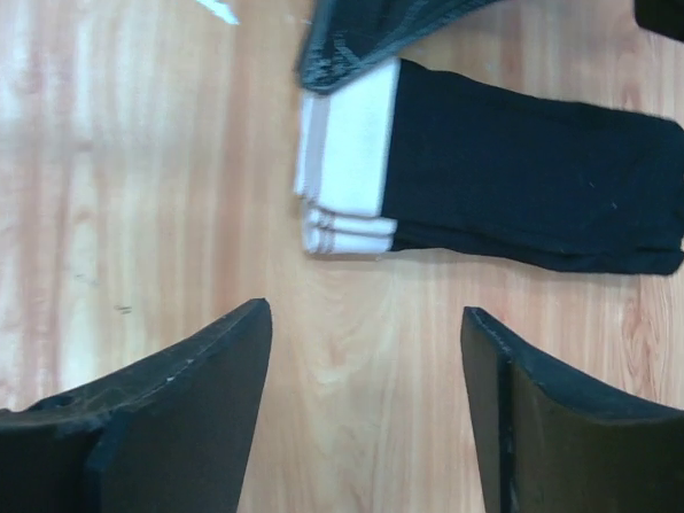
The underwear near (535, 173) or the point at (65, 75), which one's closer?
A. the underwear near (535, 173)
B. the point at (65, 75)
B
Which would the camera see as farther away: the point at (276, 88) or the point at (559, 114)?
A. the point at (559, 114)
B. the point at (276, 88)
A
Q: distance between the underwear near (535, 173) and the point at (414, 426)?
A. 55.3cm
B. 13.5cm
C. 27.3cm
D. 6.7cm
B
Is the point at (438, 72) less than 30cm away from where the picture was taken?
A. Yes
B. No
A
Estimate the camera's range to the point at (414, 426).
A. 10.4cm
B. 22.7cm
B
